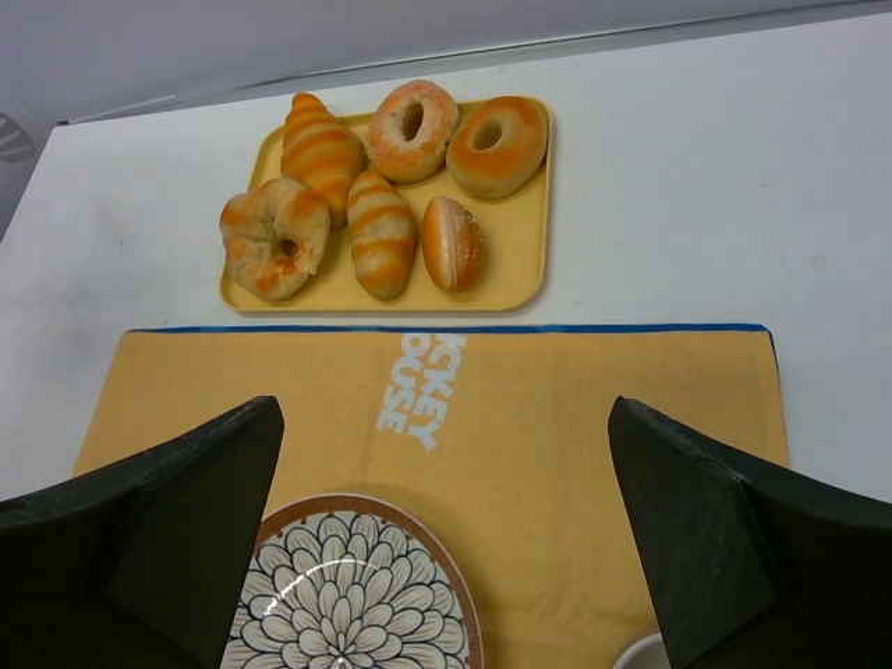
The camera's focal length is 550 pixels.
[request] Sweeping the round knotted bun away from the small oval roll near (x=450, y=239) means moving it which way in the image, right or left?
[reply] left
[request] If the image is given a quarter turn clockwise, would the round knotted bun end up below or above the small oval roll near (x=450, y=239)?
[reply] above
